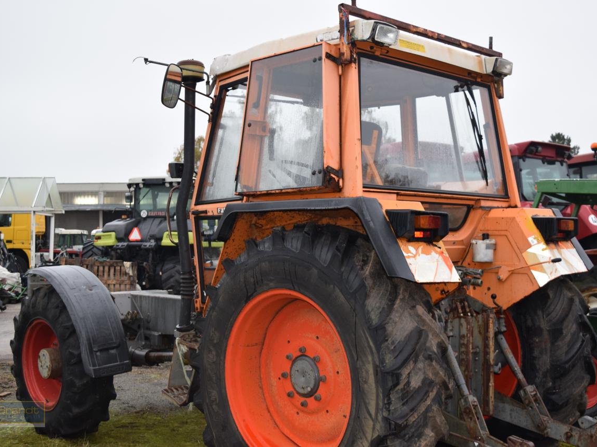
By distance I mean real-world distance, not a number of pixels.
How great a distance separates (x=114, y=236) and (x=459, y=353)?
12284 millimetres

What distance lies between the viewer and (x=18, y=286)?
1436cm

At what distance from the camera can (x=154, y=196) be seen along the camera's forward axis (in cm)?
1467

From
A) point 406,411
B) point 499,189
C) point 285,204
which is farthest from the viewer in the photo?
point 499,189

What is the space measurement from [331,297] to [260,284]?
1.64ft

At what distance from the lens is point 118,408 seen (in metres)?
5.71

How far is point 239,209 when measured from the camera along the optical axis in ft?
11.6

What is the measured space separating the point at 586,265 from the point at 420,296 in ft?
4.66

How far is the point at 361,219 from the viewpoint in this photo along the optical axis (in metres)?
2.92

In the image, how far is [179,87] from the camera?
157 inches

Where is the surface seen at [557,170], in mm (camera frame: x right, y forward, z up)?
(4239, 10447, 874)

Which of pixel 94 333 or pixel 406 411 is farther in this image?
pixel 94 333

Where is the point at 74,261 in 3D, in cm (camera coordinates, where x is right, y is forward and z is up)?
(-540, 1557, -92)

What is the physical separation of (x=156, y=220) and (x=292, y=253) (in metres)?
11.6

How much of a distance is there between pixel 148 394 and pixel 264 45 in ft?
12.6

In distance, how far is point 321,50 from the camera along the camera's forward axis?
134 inches

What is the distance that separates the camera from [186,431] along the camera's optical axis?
4.94 meters

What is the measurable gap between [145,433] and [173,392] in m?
0.80

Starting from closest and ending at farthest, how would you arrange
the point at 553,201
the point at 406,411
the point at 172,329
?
the point at 406,411, the point at 172,329, the point at 553,201

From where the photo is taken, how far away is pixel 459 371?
301 centimetres

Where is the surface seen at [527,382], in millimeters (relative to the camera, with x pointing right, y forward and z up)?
(1284, 3587, -894)

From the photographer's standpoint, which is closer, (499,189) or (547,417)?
(547,417)

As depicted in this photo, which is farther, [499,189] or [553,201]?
[553,201]
